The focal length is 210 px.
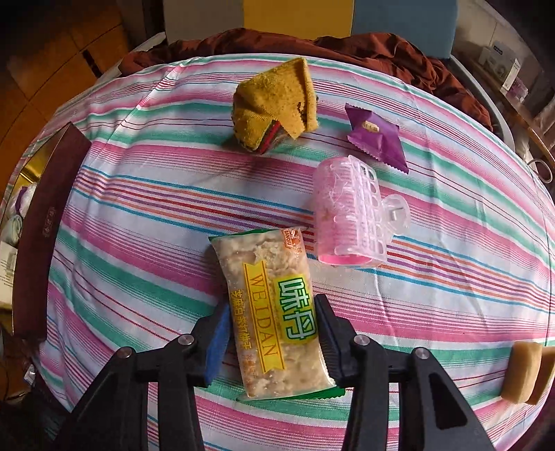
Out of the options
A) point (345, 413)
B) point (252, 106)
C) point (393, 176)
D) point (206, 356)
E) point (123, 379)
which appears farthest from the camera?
point (393, 176)

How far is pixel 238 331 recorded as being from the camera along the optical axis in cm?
10.2

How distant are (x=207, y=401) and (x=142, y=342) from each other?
0.197 feet

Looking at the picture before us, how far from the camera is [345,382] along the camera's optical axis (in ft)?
0.206

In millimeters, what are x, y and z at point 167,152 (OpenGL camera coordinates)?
(-98, 83, -168)

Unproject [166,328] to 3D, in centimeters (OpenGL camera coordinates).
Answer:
(-7.1, -5.7, -12.1)

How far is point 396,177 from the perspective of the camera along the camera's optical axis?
0.497 feet

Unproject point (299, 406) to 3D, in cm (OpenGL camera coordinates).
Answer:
(1.7, -10.3, -10.3)

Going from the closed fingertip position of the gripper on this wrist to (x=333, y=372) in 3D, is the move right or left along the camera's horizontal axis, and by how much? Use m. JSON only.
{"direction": "right", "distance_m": 0.023}

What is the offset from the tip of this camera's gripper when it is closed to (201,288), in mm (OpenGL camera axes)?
(-47, 7, -1)

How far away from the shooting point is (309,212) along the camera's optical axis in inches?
5.67

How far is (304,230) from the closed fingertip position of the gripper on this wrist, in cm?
5.0

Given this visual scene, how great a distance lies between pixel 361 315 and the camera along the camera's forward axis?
0.398 feet

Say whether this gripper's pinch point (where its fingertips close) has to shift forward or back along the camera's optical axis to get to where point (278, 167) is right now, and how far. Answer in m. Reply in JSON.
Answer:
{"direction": "forward", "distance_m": 0.027}

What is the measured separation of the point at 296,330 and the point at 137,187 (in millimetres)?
172

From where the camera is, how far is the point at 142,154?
0.562ft

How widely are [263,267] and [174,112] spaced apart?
204mm

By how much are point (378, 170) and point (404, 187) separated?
0.089ft

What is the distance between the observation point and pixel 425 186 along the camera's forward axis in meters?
0.148

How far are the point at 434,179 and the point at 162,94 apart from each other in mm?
339

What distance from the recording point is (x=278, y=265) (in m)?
0.111

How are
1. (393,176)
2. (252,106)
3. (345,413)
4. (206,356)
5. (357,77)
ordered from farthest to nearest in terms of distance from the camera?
(357,77)
(393,176)
(252,106)
(345,413)
(206,356)

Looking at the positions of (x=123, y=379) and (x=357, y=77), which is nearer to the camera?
(x=123, y=379)

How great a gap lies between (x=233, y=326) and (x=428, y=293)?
0.443ft

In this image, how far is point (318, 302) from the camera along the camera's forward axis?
10.6 cm

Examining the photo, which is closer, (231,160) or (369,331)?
(369,331)

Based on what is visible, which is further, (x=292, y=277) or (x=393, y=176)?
(x=393, y=176)
